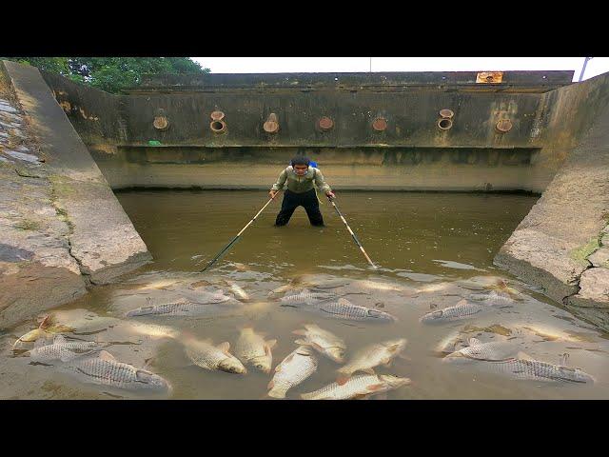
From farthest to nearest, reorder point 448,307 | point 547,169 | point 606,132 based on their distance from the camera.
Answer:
point 547,169 → point 606,132 → point 448,307

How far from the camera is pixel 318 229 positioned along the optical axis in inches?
277

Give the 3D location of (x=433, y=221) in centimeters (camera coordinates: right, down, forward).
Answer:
(303, -17, 789)

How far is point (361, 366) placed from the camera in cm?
278

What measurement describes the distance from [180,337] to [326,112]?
964 centimetres

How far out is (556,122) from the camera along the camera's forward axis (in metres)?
10.1

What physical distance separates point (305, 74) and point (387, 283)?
1525cm

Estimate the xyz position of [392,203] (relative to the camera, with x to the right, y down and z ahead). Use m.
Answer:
(2.61, -0.75, 9.98)

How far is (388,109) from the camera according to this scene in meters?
11.1

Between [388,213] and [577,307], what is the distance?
205 inches

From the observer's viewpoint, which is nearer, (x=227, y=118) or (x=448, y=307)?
(x=448, y=307)

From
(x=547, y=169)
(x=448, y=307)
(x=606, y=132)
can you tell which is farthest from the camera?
(x=547, y=169)

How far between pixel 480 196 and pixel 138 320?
35.3 feet

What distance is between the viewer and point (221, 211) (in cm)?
870

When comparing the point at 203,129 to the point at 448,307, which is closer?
the point at 448,307

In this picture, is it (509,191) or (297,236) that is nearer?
(297,236)

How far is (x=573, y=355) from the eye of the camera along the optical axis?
2949 millimetres

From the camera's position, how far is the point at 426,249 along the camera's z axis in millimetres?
5840

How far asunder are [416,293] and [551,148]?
9174 mm

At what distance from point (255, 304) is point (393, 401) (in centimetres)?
192

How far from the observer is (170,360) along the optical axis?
114 inches

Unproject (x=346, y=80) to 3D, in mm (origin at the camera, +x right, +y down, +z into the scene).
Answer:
(2098, -7331, 16656)

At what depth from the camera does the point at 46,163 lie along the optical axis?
5664mm
